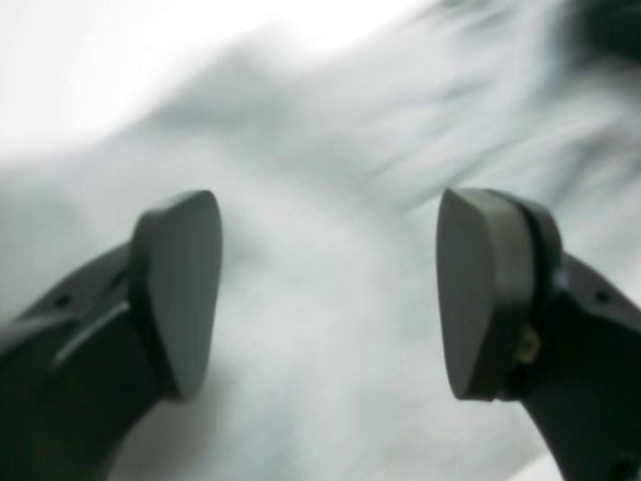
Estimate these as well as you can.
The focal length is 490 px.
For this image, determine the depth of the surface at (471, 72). The depth is 252 millimeters.
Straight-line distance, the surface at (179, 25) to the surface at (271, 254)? ~113 millimeters
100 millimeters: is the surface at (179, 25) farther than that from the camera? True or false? true
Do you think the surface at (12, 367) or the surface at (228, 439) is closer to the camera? The surface at (12, 367), by the look of it.
